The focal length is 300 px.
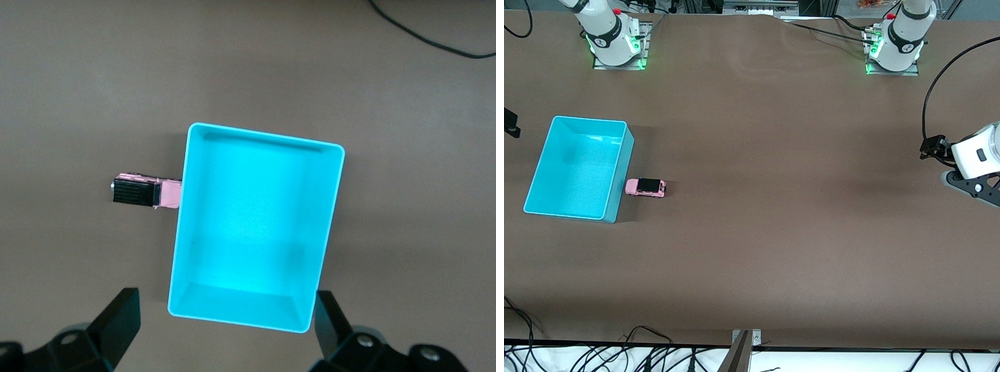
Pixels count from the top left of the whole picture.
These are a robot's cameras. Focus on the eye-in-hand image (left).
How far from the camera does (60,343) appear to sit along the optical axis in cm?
10.2

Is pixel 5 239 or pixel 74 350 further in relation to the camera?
pixel 5 239

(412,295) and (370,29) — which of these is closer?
(370,29)

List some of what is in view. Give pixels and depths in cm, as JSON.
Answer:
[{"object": "bin", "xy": [256, 218], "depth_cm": 57.6}]

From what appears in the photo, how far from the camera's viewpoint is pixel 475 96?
548mm

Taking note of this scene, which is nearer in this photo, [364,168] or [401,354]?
[401,354]

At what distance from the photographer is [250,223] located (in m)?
0.578

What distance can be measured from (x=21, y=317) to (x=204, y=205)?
44.8 centimetres

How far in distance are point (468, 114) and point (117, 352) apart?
2.171 ft

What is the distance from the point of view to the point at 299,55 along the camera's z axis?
0.537m

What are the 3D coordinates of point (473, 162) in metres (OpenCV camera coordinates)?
(0.424, -0.047, 0.565)

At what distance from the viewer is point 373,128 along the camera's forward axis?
55.6 cm

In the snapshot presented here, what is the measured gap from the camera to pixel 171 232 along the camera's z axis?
0.585m

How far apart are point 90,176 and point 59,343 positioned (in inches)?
20.89

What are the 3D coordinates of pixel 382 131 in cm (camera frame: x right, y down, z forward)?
(24.7, -10.4, 55.6)

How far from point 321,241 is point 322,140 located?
0.196 metres

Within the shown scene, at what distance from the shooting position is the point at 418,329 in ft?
2.009

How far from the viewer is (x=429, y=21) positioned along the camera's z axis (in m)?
0.529
